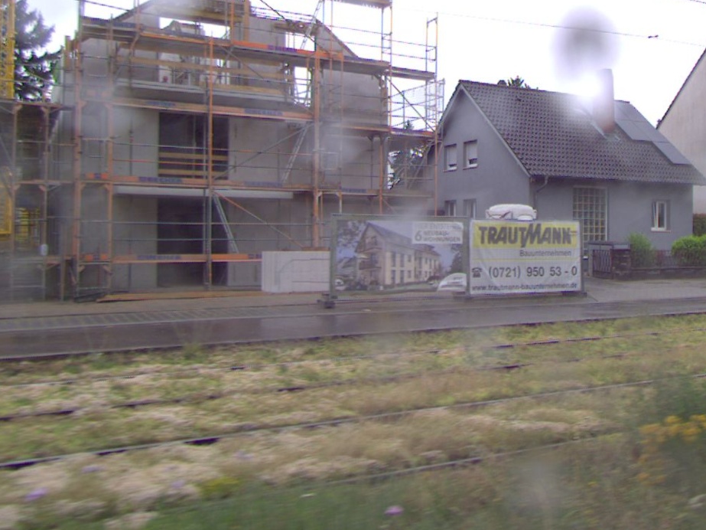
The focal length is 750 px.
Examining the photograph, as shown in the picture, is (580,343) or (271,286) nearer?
(580,343)

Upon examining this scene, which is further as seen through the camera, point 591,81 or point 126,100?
point 591,81

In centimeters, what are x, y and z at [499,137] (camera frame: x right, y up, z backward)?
(606, 504, -3037)

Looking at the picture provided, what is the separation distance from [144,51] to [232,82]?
2851mm

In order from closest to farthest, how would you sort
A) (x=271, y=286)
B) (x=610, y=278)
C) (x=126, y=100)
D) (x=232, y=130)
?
1. (x=271, y=286)
2. (x=126, y=100)
3. (x=610, y=278)
4. (x=232, y=130)

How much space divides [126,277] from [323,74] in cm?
906

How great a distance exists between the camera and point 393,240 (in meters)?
17.3

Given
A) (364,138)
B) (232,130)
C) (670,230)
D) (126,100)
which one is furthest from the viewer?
(670,230)

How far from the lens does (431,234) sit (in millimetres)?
17628

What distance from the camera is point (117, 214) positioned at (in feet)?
76.5

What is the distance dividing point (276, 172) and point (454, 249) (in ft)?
27.8

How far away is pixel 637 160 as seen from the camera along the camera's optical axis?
30.7 metres

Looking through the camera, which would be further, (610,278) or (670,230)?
(670,230)

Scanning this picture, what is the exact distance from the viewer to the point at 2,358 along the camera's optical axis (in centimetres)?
917

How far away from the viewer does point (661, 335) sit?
1089 centimetres

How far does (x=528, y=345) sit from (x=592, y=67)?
1015 inches

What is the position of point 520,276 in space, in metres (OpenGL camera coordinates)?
(4.21, -0.30, -18.61)

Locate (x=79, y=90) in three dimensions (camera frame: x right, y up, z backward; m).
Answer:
(-6.81, 4.25, -19.87)

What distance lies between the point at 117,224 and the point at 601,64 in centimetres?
2137

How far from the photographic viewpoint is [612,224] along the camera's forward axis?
1194 inches

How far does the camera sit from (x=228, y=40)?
22342 millimetres

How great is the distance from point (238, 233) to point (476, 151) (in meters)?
12.0

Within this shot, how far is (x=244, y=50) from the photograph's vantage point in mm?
23645
